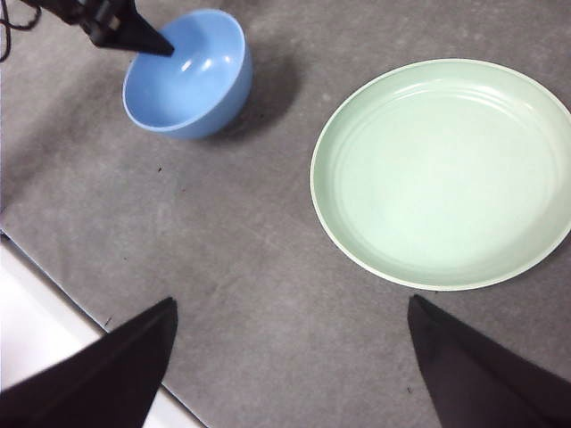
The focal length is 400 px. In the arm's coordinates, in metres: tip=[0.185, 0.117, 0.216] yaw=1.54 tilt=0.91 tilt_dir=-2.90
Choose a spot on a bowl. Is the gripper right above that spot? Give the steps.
Bowl: pixel (187, 77)
Going straight down, the gripper lands at: (382, 377)
Offset right in the image: about -0.173 m
Offset up in the image: about 0.303 m
Image right, in the arm's axes = (cos(yaw), sin(yaw)) = (cos(1.54), sin(1.54)) = (0.031, 1.000)
Image up, in the arm's axes = (-sin(yaw), cos(yaw)) = (-1.000, 0.031)
Move = offset right * image right + offset up * image up = -0.173 * (0.031, 1.000) + 0.303 * (-1.000, 0.031) = (-0.308, -0.164) m
Target = tip + move = (0.185, 0.117) + (-0.308, -0.164) = (-0.123, -0.047) m
Length of the move = sqrt((-0.308)^2 + (-0.164)^2) = 0.349 m
Lined up (within 0.02 m)? 0.349 >= 0.02, so no
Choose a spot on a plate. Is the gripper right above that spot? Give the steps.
Plate: pixel (446, 169)
Going straight down, the gripper lands at: (382, 377)
Offset right in the image: about 0.069 m
Offset up in the image: about 0.154 m
Image right, in the arm's axes = (cos(yaw), sin(yaw)) = (cos(1.54), sin(1.54)) = (0.031, 1.000)
Image up, in the arm's axes = (-sin(yaw), cos(yaw)) = (-1.000, 0.031)
Move = offset right * image right + offset up * image up = 0.069 * (0.031, 1.000) + 0.154 * (-1.000, 0.031) = (-0.152, 0.074) m
Target = tip + move = (0.185, 0.117) + (-0.152, 0.074) = (0.033, 0.191) m
Length of the move = sqrt((-0.152)^2 + 0.074^2) = 0.169 m
Lined up (within 0.02 m)? 0.169 >= 0.02, so no
